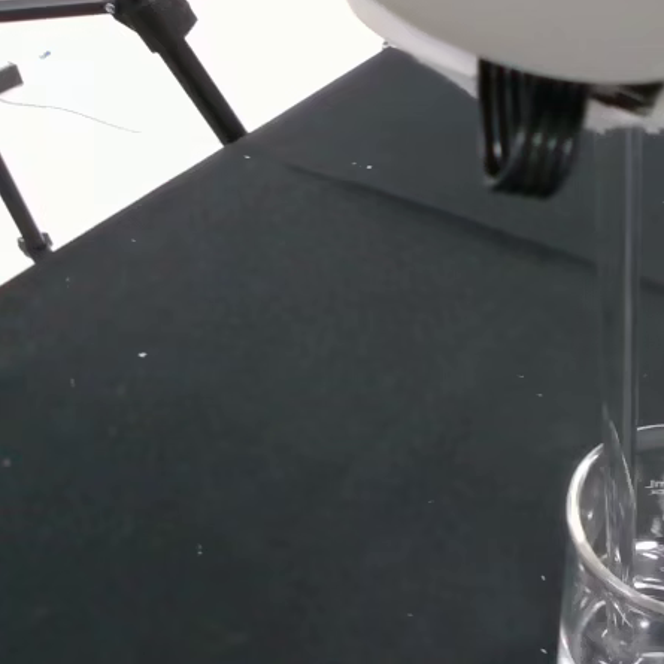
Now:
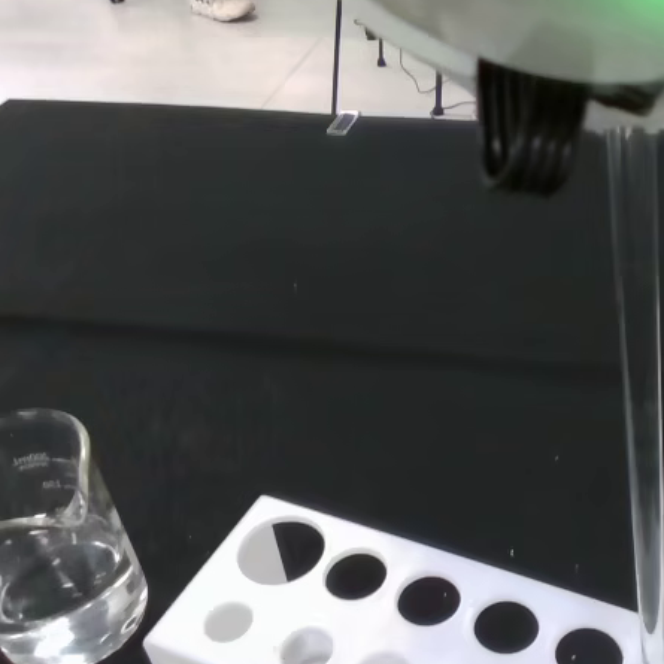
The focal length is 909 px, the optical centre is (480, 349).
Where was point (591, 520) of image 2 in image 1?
out of view
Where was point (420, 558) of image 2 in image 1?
out of view
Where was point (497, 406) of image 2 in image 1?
out of view
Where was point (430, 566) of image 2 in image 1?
out of view
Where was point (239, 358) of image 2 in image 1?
out of view
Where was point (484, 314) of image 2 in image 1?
out of view
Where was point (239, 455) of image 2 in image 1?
out of view
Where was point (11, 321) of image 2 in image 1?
[527, 258]
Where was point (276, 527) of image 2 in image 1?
out of view
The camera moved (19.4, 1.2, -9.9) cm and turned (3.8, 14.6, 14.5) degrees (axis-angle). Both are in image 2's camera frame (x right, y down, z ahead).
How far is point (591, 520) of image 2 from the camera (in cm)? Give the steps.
In image 1: out of view, so can't triangulate
Depth: about 45.4 cm
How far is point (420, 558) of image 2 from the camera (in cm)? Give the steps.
In image 1: out of view, so can't triangulate
Depth: about 32.4 cm
